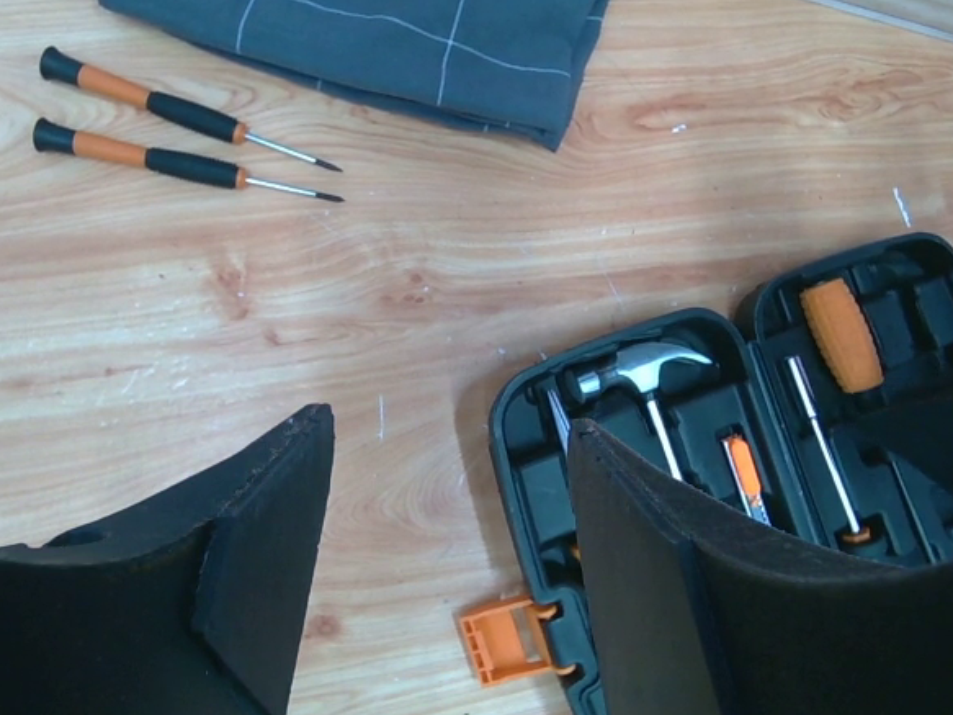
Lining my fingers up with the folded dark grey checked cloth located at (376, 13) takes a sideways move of 4 centimeters to the left.
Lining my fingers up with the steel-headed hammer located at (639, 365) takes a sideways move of 9 centimeters to the right.
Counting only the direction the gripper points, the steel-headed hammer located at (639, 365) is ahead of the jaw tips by 12 centimeters.
